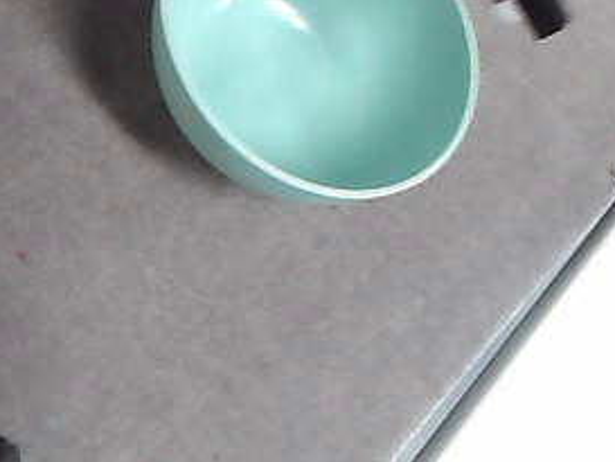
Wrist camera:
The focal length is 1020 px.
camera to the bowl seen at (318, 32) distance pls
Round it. Around 42 cm
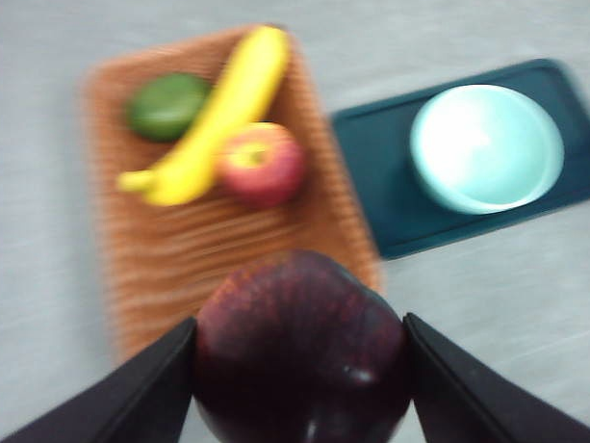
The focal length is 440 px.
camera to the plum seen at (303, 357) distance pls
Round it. Around 9 cm
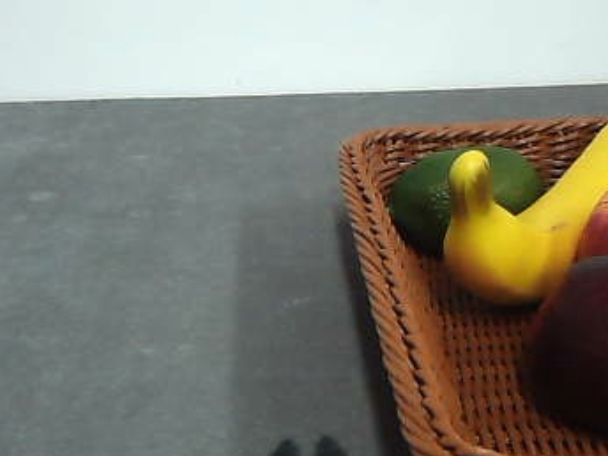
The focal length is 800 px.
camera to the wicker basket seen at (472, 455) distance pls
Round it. Around 22 cm
